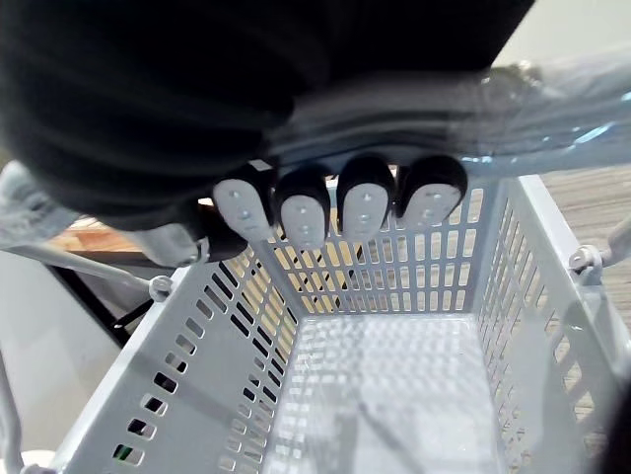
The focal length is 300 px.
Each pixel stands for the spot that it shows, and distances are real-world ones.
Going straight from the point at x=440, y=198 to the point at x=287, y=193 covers 39 mm.
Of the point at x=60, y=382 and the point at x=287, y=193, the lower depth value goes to the point at x=287, y=193.
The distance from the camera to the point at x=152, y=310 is 203 mm.
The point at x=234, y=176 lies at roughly 73 mm from the camera.
